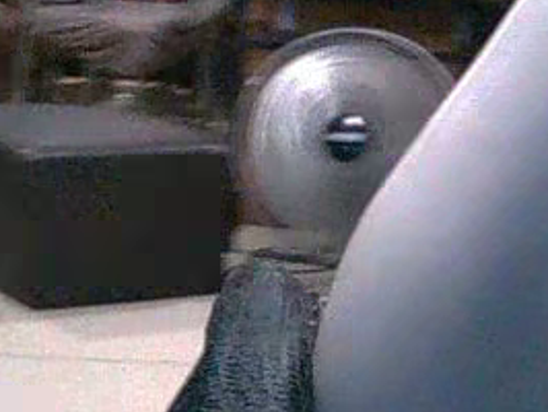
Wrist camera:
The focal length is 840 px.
The point at (281, 336) lies at roughly 75 millimetres from the camera.
Measured from the camera, the point at (499, 58) is 67 millimetres away.
The point at (470, 165) has a depth from the camera of 65 millimetres.
A straight line from the point at (417, 248) to the point at (470, 165) would be 8 millimetres long.
